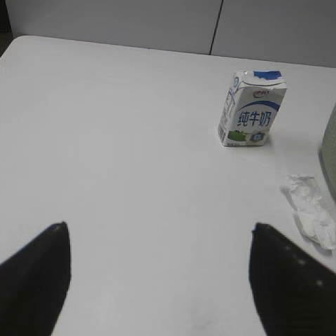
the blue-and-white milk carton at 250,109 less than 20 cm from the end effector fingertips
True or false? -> False.
